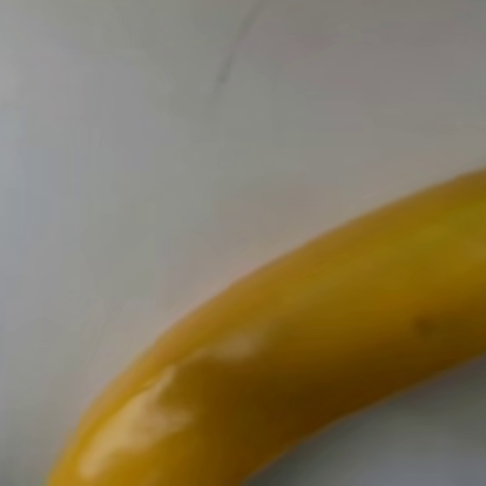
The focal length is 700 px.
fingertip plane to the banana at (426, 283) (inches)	0.6
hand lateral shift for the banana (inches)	1.2 to the right
